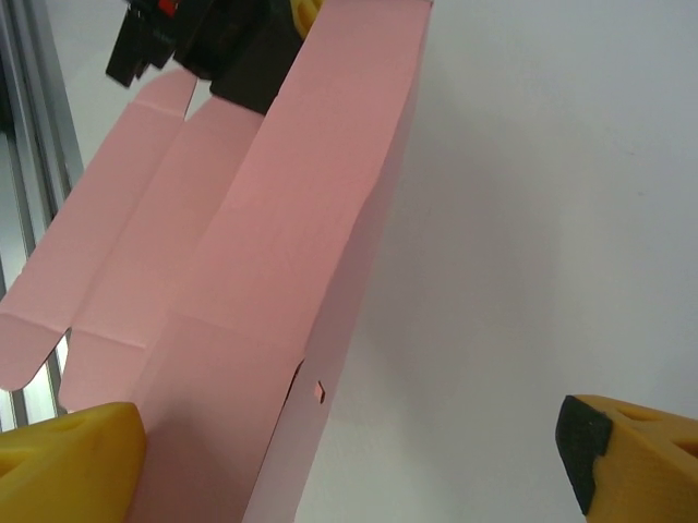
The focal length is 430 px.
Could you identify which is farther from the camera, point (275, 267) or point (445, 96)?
point (445, 96)

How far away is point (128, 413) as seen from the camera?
8.8 cm

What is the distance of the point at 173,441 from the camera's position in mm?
100

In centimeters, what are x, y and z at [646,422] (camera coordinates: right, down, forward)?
(5.4, 3.0, 7.7)

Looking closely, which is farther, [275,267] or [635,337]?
[635,337]

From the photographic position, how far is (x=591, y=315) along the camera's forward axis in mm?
354

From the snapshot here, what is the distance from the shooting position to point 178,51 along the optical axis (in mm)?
154

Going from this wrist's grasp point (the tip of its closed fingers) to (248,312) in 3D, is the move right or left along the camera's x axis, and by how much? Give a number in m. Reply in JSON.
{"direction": "left", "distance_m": 0.028}

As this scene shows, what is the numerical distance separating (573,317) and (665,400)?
95mm

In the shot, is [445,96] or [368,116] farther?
[445,96]

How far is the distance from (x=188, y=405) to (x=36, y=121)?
40.4 centimetres

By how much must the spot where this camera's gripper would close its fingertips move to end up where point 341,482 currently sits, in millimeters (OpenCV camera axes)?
(-8, 129, 220)

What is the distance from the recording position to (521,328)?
349 mm

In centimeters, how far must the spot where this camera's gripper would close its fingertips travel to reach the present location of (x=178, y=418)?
4.3

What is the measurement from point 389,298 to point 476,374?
0.09 m

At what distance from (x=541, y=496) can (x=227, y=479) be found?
1.001ft

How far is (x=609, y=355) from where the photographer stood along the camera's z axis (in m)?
0.35

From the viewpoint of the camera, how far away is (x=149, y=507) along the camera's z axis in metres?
0.10

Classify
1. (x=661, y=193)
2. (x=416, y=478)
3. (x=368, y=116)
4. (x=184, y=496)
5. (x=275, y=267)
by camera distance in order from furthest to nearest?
(x=661, y=193) > (x=416, y=478) > (x=368, y=116) > (x=275, y=267) > (x=184, y=496)

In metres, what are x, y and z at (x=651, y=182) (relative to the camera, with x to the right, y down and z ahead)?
(0.276, -0.072, 0.387)

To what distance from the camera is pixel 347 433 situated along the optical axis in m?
0.32

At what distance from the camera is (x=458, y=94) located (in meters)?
0.40

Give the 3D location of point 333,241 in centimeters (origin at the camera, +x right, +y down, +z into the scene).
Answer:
(-0.5, -0.5, 12.2)

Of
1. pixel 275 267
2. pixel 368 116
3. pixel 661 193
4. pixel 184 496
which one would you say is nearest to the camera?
pixel 184 496

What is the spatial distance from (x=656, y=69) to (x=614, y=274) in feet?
0.73

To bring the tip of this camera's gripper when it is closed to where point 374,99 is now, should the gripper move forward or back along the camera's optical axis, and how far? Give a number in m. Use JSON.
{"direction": "forward", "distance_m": 0.049}

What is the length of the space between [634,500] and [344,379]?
272 mm
